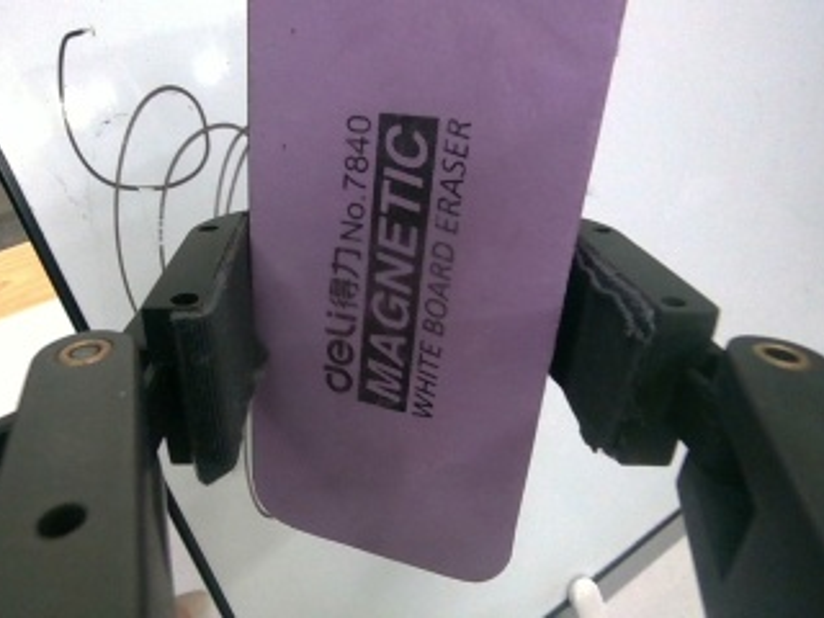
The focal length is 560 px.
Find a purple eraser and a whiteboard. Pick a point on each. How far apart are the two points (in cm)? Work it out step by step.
Purple eraser: pixel (426, 101), depth ≈ 8.6 cm
Whiteboard: pixel (750, 173), depth ≈ 24.0 cm
Gap in the image plane ≈ 16.1 cm
Depth gap = 24.0 - 8.6 = 15.4 cm
Distance = √(gap in the image plane² + depth gap²) = √(16.1² + 15.4²) = 22.3 cm
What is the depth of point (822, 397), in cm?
6.5
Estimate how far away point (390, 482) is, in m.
0.10
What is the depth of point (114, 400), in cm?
6.7
